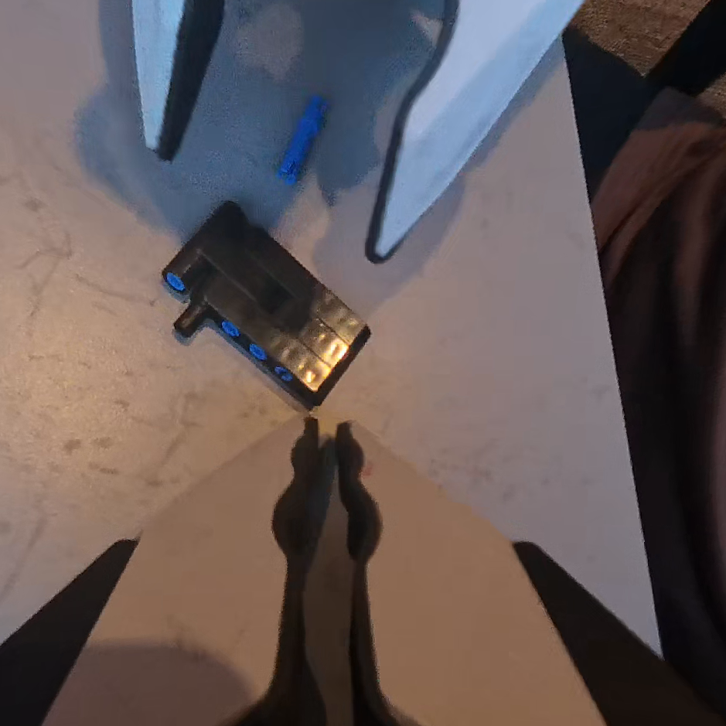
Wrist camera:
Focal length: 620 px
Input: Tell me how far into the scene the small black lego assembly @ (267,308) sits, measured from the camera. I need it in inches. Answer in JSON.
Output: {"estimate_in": 6.0}
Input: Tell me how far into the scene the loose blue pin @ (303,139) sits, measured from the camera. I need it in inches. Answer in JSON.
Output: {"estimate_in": 6.7}
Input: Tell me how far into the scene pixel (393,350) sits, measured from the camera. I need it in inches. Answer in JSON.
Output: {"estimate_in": 6.7}
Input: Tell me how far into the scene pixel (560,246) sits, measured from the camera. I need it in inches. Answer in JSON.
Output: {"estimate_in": 8.2}
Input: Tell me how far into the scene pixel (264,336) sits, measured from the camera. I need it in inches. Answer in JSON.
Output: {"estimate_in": 5.9}
